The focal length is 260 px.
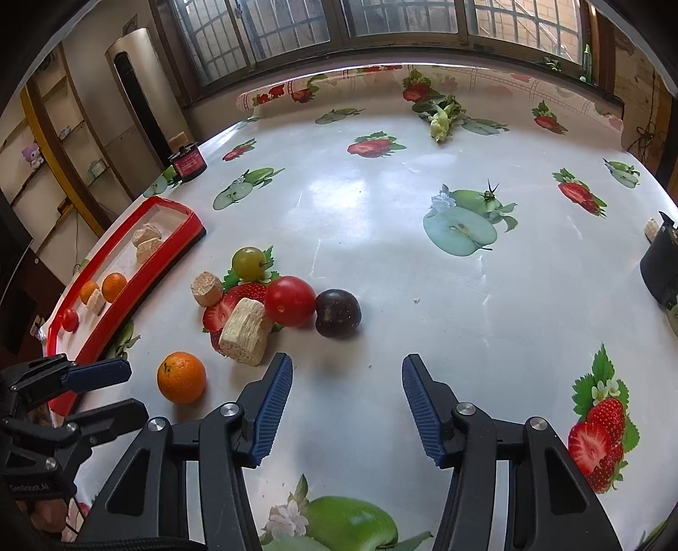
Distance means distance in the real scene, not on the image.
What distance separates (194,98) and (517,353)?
2.384 m

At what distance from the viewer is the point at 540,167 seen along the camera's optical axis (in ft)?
0.739

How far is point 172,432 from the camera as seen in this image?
6.4 cm

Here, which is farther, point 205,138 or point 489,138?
point 205,138

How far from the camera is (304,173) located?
11.15 inches

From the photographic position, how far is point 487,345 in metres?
0.132

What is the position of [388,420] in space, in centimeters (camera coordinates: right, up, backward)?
(2.2, -6.6, -12.1)

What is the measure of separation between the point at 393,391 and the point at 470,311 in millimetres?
68

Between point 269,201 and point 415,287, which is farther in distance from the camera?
point 269,201

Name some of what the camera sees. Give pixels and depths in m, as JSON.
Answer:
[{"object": "dark plum", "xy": [338, 313], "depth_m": 0.140}, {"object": "red tomato", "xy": [290, 300], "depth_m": 0.144}, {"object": "green grape", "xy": [248, 263], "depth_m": 0.181}]

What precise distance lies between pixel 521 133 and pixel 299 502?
0.504 m

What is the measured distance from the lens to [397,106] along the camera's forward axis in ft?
1.301

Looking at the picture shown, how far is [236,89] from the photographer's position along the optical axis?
3.972 feet

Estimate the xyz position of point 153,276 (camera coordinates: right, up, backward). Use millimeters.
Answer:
(-195, 16, -212)

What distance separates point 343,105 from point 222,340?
1.728 ft

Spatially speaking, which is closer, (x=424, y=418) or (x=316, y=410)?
(x=424, y=418)

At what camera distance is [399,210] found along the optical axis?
21.1 cm

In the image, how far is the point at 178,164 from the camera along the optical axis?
35.2 centimetres
